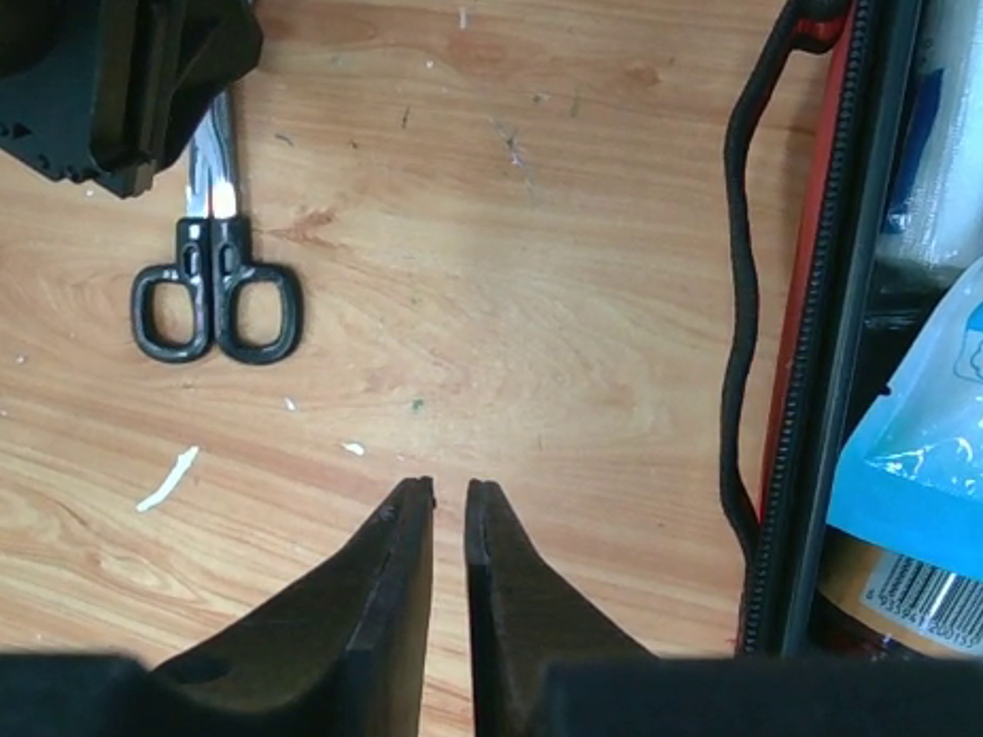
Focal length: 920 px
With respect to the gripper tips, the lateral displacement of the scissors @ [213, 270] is 3.2 in left.
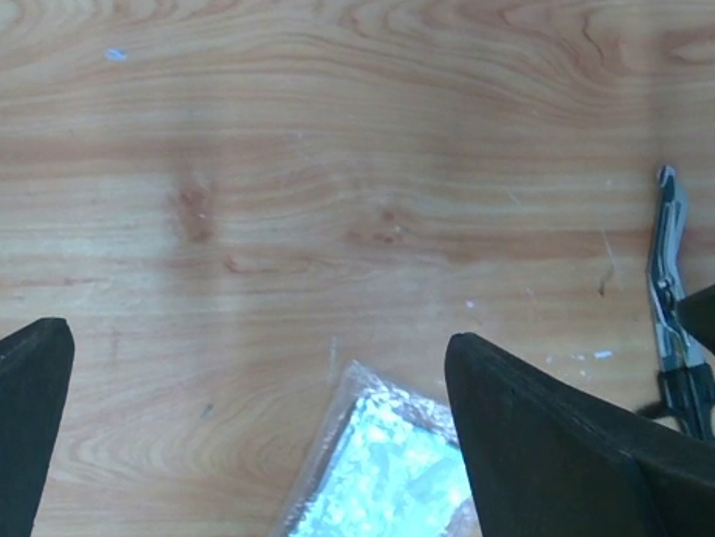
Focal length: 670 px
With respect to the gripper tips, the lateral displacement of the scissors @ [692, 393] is 8.3 in right.
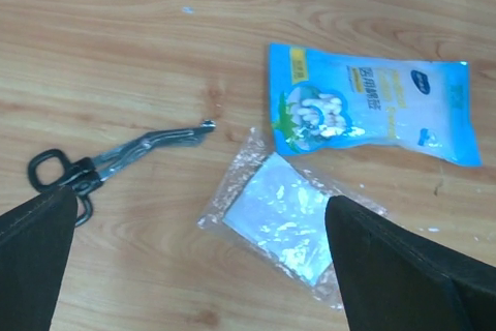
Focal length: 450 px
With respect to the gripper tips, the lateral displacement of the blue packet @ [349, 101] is 4.5 in right.
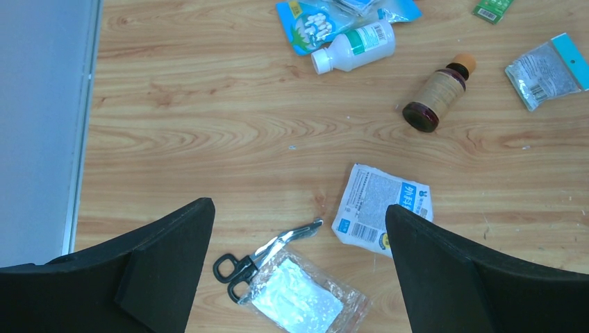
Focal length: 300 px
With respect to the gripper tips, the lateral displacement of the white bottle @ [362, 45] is 2.8 in right.
